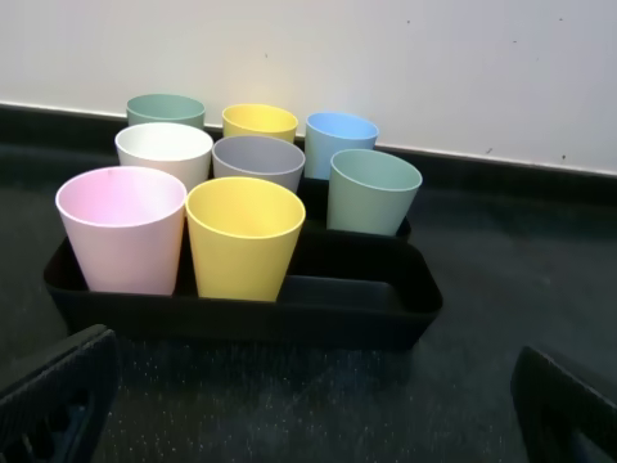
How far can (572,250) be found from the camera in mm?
464

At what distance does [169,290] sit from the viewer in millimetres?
279

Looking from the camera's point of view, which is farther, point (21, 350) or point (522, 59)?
point (522, 59)

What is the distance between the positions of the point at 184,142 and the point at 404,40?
25.0cm

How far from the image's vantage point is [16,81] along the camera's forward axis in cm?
43.3

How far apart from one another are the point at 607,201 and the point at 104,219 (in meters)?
0.59

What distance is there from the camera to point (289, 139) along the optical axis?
0.41 m

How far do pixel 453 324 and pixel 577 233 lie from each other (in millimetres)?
276

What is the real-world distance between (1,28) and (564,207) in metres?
0.67

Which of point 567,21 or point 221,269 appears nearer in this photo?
point 221,269

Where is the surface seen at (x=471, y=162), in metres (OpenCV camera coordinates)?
(0.194, -0.082, 0.503)

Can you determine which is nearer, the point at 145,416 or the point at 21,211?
the point at 145,416

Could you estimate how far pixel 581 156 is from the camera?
1.711 feet

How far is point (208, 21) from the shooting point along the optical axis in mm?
410

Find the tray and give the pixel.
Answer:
(356, 309)

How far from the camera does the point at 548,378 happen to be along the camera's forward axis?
79mm

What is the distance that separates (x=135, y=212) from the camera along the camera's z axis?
0.28 m

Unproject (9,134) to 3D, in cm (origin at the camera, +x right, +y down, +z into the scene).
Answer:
(-33.2, -10.8, 44.8)
